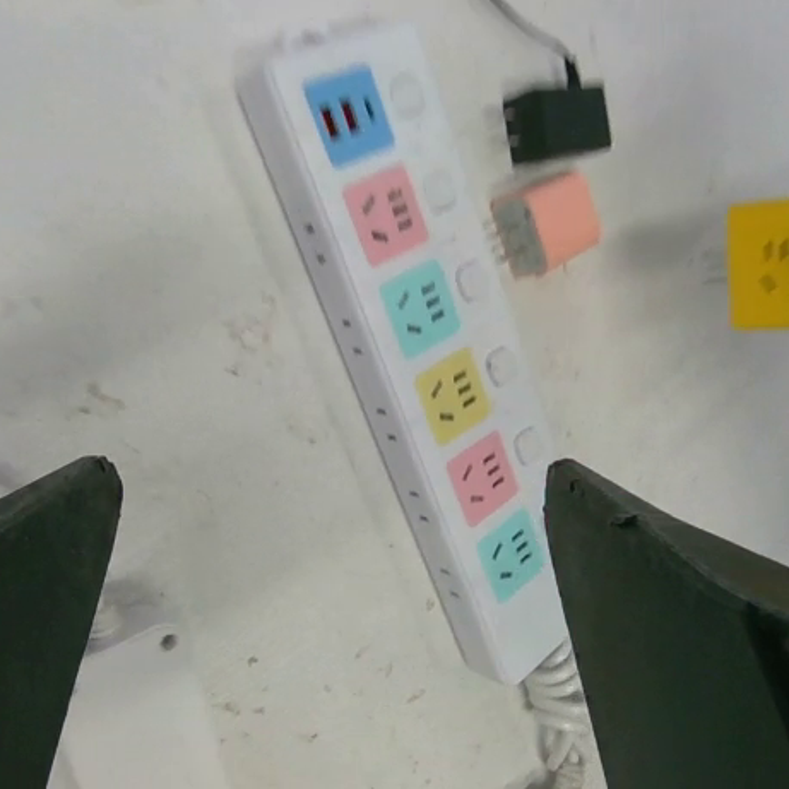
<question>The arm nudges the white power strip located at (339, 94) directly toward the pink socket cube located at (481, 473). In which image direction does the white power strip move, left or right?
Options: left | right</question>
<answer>right</answer>
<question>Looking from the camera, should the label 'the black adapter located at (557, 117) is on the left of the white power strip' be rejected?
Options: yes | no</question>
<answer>yes</answer>
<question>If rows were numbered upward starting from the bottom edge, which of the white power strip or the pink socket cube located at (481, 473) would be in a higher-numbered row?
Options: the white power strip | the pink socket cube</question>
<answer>the white power strip</answer>
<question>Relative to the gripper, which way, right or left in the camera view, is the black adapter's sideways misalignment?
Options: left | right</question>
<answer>right</answer>
